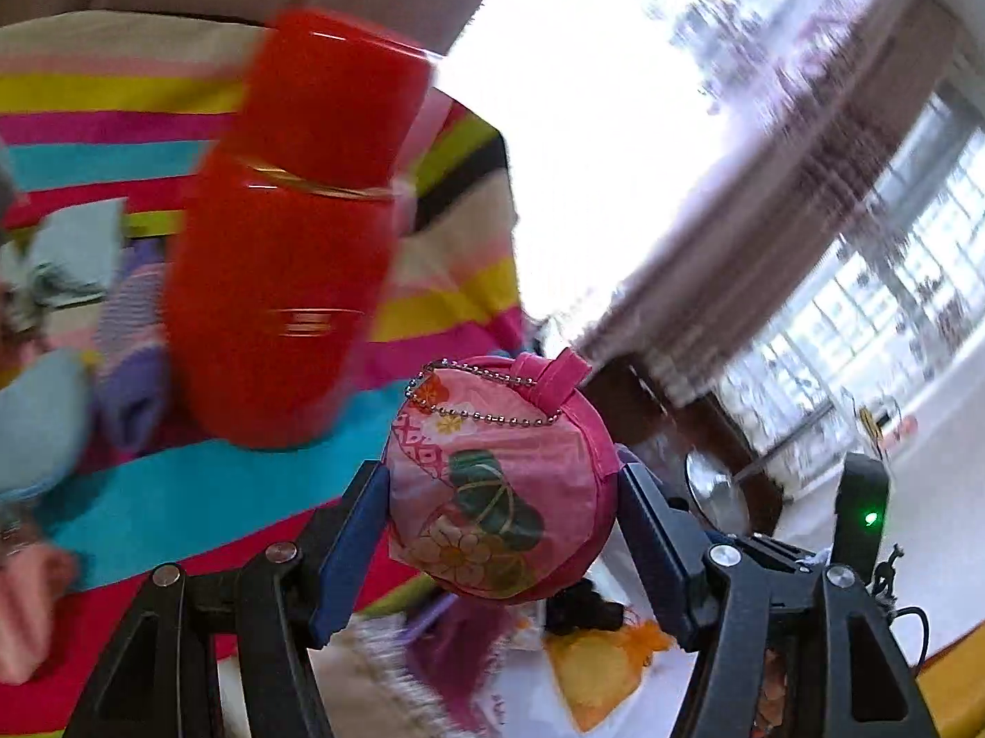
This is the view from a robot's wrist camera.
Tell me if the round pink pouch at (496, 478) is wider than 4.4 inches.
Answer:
no
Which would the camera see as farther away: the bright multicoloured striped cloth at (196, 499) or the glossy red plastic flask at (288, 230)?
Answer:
the bright multicoloured striped cloth
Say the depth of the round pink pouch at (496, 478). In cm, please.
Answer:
10.4 centimetres
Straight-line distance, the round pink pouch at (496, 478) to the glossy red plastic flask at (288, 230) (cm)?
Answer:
12.4 centimetres
